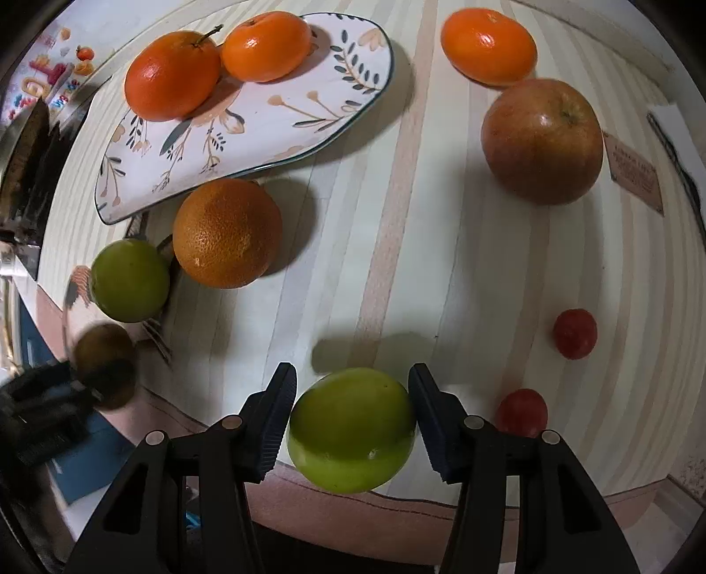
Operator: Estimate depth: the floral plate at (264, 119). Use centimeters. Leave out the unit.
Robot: 14.2
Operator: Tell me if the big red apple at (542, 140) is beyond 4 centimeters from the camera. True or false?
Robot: true
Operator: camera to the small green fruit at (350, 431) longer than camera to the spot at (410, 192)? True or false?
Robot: false
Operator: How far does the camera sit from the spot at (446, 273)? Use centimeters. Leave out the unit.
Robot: 12.9
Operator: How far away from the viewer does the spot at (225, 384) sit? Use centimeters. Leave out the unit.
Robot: 15.1
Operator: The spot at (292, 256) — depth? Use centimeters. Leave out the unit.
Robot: 14.4
